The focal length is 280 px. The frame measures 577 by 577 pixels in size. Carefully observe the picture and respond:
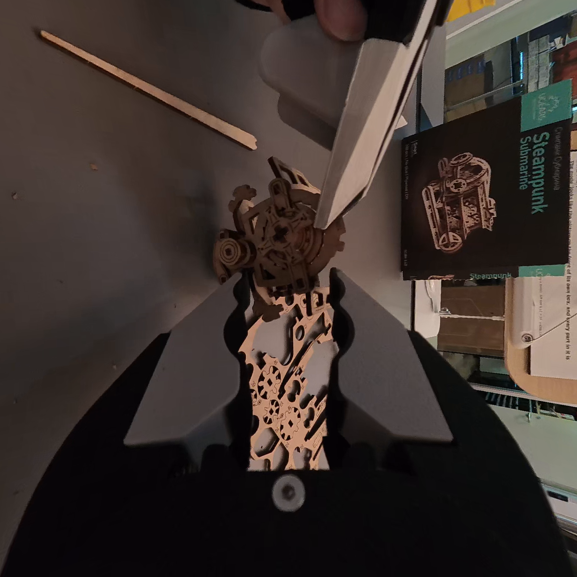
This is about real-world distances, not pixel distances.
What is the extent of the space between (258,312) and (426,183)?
1.110 ft

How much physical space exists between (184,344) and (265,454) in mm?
138

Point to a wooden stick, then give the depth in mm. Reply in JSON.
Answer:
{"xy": [146, 89], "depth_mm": 133}

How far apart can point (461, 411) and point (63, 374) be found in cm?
13.7

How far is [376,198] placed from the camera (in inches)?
13.26

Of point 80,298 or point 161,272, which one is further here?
point 161,272

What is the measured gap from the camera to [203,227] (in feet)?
0.521

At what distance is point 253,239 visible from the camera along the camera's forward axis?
0.453ft

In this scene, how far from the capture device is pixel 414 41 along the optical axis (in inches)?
3.79

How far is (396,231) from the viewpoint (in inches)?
15.27

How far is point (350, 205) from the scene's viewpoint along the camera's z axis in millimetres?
123

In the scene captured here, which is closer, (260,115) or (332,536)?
(332,536)

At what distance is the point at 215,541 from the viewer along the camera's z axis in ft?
0.142

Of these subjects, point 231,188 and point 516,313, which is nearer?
point 231,188

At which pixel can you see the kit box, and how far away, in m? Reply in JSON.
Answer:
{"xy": [484, 201], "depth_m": 0.333}

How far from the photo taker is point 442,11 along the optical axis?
0.131 meters

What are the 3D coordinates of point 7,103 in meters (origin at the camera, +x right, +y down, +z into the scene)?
(-0.097, -0.064, 0.101)

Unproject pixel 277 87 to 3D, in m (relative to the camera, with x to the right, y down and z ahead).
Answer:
(-0.004, -0.080, 0.115)

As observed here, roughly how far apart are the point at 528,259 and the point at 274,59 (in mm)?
335
